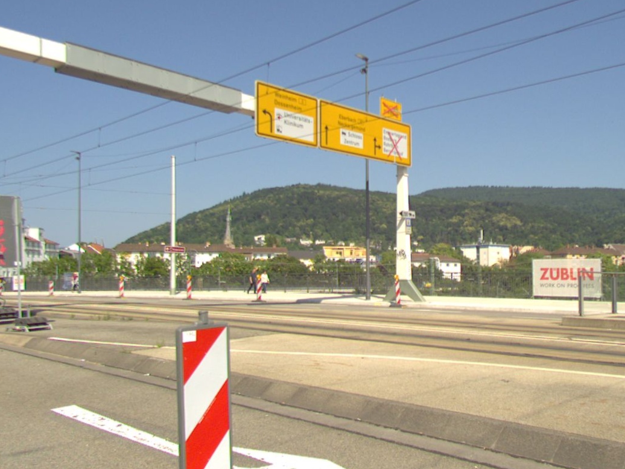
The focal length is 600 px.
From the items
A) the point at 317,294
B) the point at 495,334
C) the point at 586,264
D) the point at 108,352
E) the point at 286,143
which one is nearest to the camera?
the point at 108,352

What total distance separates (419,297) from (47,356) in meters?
19.7

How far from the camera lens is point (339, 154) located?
25844mm

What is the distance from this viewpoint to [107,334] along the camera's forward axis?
41.9 ft

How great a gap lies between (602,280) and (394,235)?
9.82 m

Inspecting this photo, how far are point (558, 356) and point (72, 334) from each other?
9.77m

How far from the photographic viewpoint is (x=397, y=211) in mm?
29037

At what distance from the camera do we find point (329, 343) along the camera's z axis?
10.3 m

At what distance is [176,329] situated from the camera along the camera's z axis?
13.7 meters

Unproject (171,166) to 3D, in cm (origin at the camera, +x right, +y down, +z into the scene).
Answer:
(-996, -474, 4510)

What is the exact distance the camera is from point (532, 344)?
945 centimetres

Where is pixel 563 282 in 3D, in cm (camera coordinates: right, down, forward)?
(1179, 216, 2705)

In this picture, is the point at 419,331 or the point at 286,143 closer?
the point at 419,331

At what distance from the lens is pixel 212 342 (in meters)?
11.0

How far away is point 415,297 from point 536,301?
6.01 m

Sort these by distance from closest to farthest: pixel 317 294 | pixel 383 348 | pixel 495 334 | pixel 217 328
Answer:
1. pixel 383 348
2. pixel 495 334
3. pixel 217 328
4. pixel 317 294

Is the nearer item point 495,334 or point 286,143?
point 495,334

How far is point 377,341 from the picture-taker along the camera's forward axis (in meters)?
10.5

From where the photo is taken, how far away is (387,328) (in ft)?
42.1

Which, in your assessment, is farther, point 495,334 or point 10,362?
point 495,334

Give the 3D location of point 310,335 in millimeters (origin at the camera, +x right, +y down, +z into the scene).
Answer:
(-11, 1881, 11555)

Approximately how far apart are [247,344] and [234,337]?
53.9 inches

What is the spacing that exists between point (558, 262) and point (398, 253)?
7626 mm
